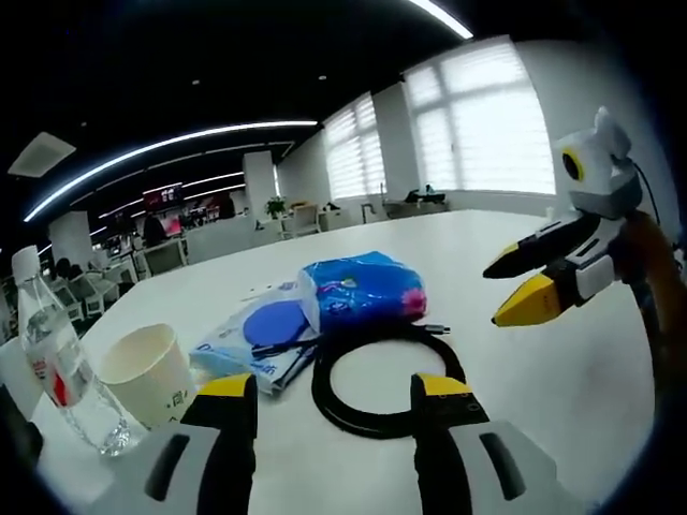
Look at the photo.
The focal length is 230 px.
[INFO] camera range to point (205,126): 283.5 centimetres.
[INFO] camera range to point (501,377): 14.1 centimetres.
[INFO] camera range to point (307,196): 549.9 centimetres.
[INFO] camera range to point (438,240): 65.1 centimetres.
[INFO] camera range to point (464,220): 104.6 centimetres.
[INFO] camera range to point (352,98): 316.1 centimetres.
